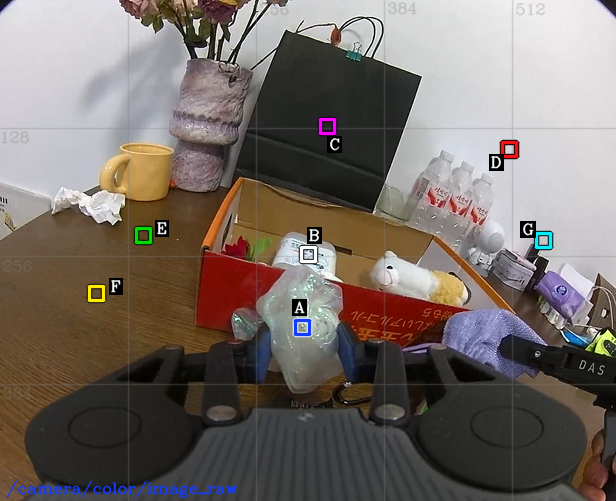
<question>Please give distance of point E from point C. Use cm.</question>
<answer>Best guess: 33.5 centimeters.</answer>
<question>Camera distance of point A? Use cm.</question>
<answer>The depth is 13.1 centimeters.</answer>
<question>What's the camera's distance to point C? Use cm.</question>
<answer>Approximately 45.1 centimeters.</answer>
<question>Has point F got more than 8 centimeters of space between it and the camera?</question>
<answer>Yes</answer>
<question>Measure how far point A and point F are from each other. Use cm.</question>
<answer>Around 19.8 centimeters, point to point.</answer>
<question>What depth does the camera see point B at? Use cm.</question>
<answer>About 29.8 centimeters.</answer>
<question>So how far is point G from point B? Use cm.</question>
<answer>83.3 centimeters</answer>
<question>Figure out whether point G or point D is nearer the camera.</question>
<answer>I'd say point D.</answer>
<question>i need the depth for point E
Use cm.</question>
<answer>31.2 centimeters.</answer>
